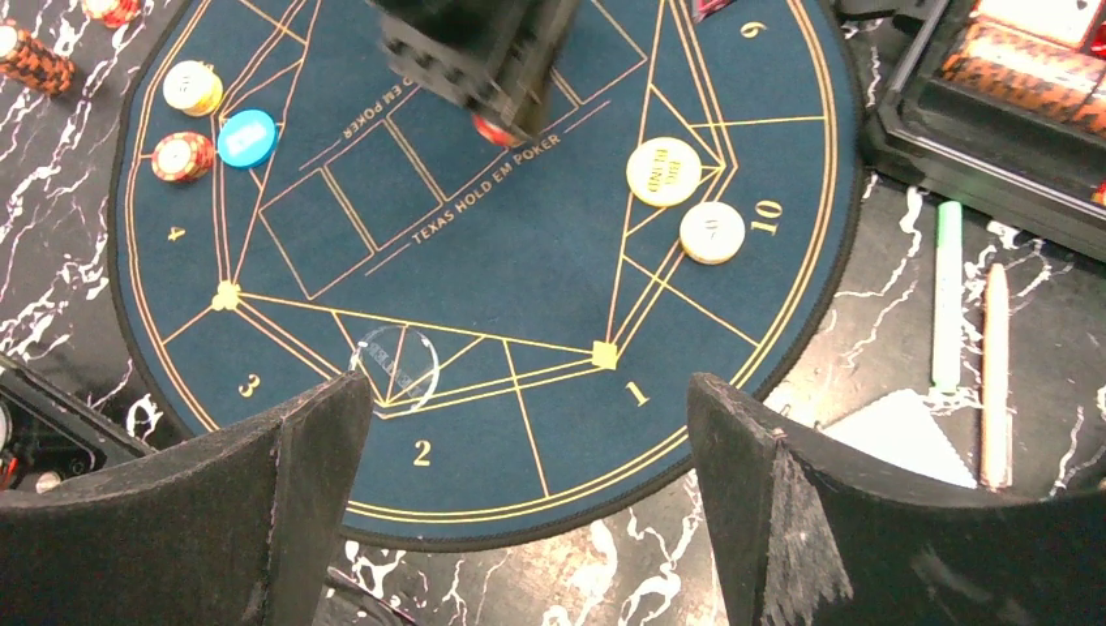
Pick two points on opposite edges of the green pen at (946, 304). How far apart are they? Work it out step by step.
Real size ≈ 12.4 cm
Endpoints: (945, 393), (948, 201)
Apparent size = √((948 − 945)² + (393 − 201)²) = 192 px
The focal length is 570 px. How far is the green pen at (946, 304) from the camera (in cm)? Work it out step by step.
Distance = focal length × real size ÷ apparent size = 570 × 12.4 ÷ 192 = 36.8 cm
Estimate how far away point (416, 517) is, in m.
0.376
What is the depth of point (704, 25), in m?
0.416
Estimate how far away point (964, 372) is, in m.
0.347
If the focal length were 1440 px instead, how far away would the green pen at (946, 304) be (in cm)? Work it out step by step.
Distance = focal length × real size ÷ apparent size = 1440 × 12.4 ÷ 192 = 93.0 cm
